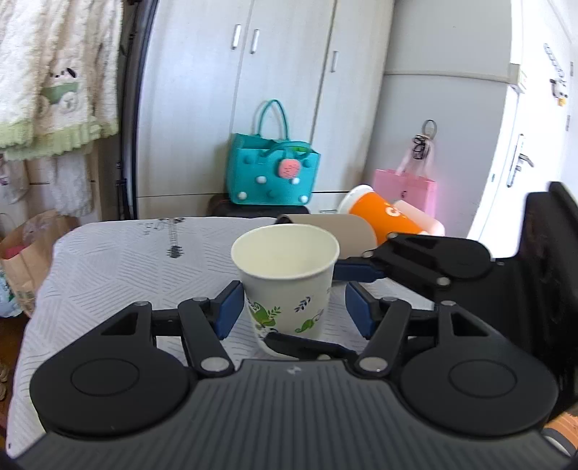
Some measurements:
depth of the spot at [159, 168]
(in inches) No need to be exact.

33

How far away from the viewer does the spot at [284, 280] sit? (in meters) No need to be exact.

0.13

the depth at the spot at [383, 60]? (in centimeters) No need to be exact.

107

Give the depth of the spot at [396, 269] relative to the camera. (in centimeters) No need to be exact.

16

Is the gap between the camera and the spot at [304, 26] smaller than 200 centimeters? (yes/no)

Yes

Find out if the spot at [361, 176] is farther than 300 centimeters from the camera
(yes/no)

No

